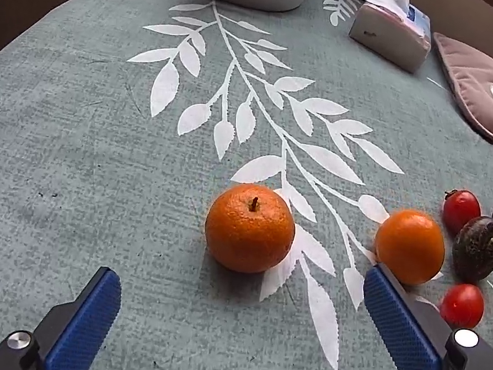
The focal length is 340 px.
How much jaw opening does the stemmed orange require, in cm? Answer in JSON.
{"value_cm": 3.8}

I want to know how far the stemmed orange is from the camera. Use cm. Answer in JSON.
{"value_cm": 13.5}

